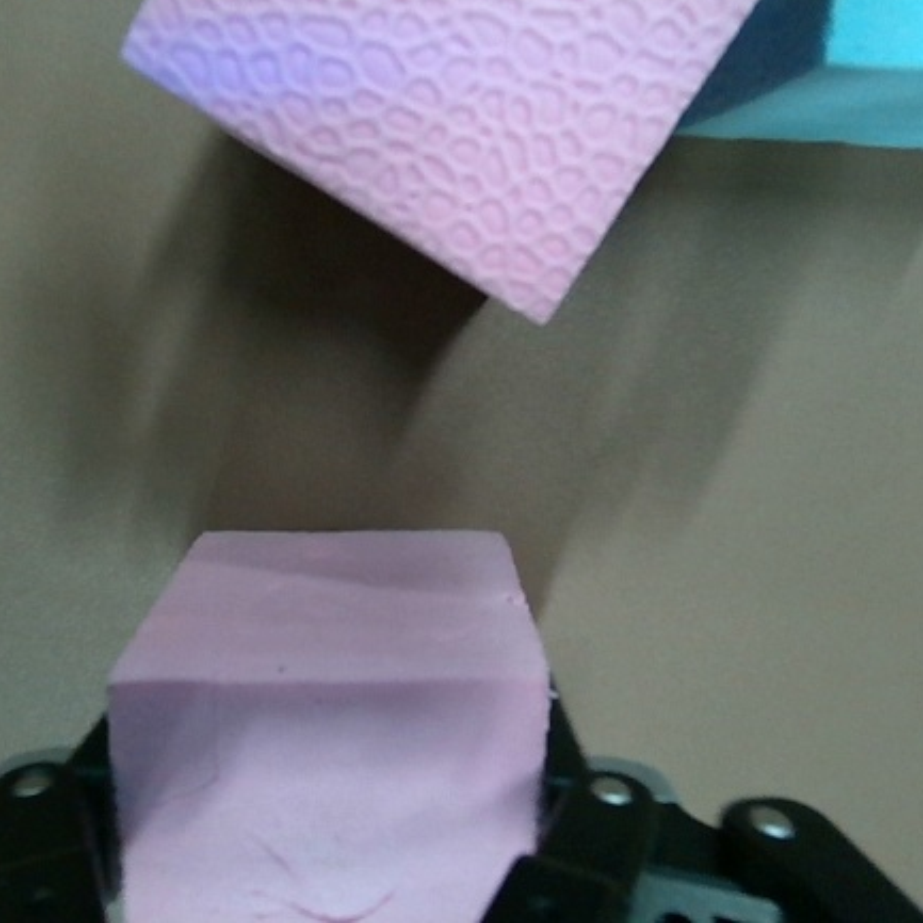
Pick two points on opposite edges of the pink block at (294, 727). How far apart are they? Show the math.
True size ≈ 6.1 cm
Opposite edges: (111, 727), (544, 727)
Size in pixels = 544 - 111 = 433 px
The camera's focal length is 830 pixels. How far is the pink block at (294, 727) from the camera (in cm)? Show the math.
Distance = focal length * true size / size in pixels = 830 * 6.1 / 433 = 11.7 cm
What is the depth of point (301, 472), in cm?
16.9
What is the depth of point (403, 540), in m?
0.166
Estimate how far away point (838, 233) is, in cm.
16.0
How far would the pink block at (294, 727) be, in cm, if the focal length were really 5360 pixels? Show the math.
Distance = focal length * true size / size in pixels = 5360 * 6.1 / 433 = 75.5 cm
